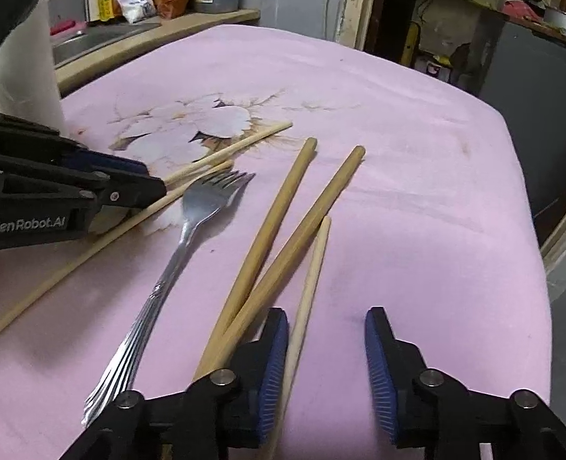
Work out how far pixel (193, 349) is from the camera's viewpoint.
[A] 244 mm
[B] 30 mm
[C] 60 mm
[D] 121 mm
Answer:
[D] 121 mm
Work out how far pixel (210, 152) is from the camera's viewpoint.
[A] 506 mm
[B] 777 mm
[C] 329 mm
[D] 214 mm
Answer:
[D] 214 mm
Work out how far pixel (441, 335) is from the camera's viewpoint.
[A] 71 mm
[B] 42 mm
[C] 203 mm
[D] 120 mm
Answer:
[D] 120 mm
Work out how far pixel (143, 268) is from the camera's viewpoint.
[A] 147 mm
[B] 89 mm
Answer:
[A] 147 mm
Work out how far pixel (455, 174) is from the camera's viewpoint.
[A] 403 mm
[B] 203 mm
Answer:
[B] 203 mm
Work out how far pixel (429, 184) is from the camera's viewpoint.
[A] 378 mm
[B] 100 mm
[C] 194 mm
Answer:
[C] 194 mm
